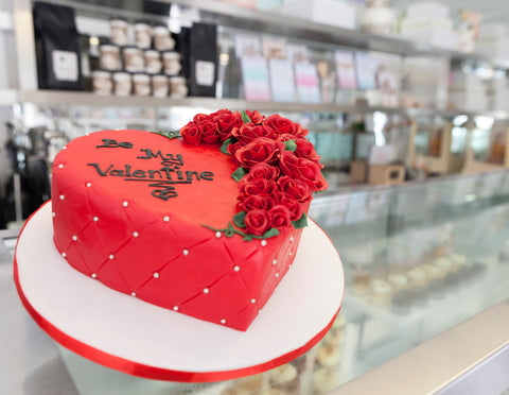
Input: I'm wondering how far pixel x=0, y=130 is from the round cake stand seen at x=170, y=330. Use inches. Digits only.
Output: 42.9
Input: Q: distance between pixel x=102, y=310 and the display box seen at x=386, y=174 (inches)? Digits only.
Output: 77.4
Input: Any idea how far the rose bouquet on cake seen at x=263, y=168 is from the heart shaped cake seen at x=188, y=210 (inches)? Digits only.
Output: 3.6
